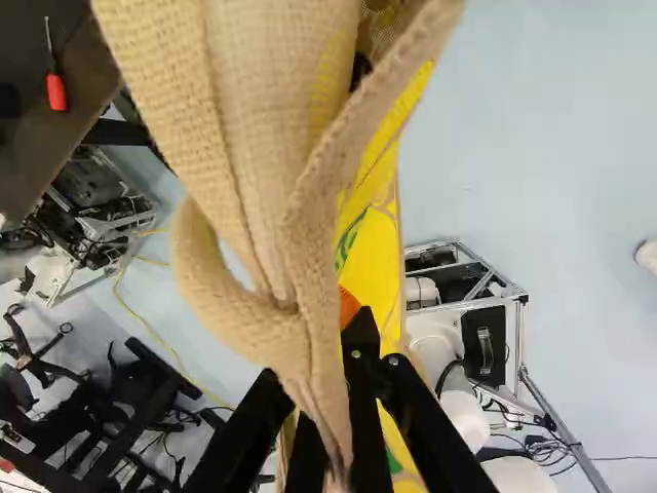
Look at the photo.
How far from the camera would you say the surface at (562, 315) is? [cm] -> 127.2 centimetres
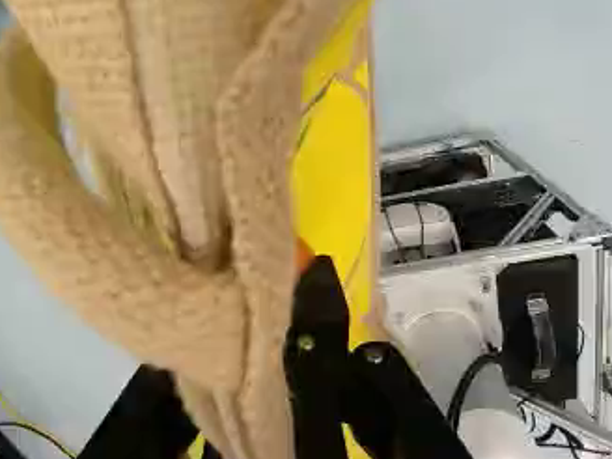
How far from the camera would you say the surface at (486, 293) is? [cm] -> 74.3 centimetres
